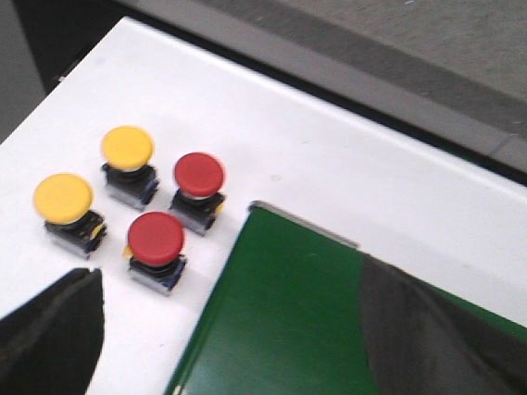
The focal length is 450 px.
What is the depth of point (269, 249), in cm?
31.0
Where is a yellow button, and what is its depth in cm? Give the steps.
Location: (62, 197)
Edges: (43, 217), (82, 179)
Apparent size = sqrt((82 - 43)^2 + (217 - 179)^2) = 54 px
Physical size ≈ 3.6 cm
Distance from the camera = focal length * physical size / apparent size = 450 * 3.6 / 54 = 30.0 cm
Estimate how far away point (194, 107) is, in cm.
45.2
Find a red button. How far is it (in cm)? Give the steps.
Location: (155, 234)
Edges: (128, 239), (183, 239)
Apparent size = 183 - 128 = 55 px
Physical size ≈ 3.6 cm
Distance from the camera = focal length * physical size / apparent size = 450 * 3.6 / 55 = 29.5 cm
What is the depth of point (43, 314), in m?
0.085
